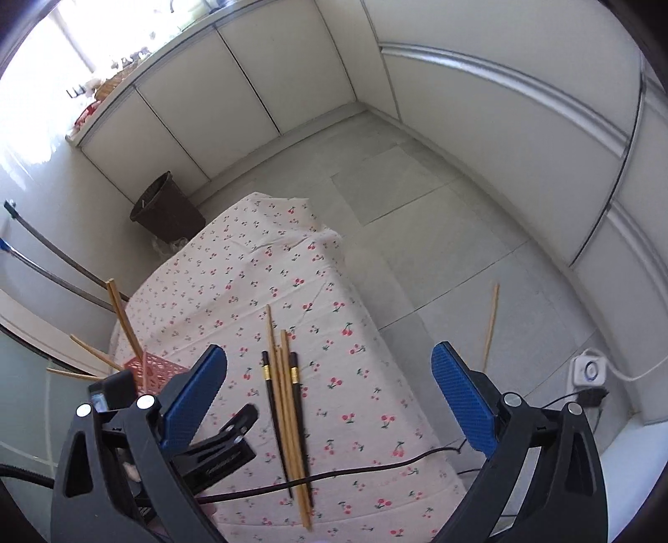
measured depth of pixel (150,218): 83 centimeters
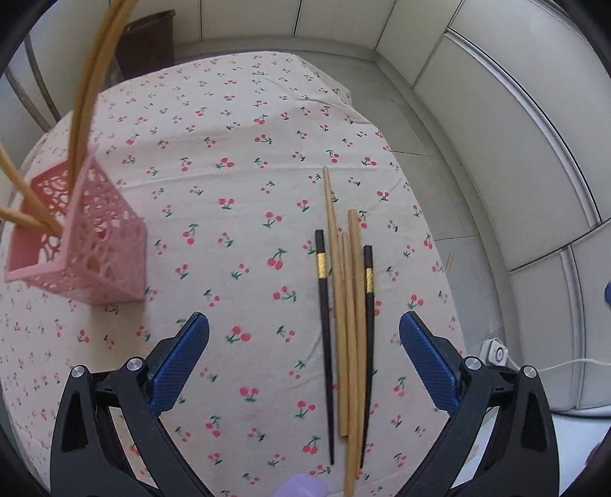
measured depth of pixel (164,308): 16 centimeters
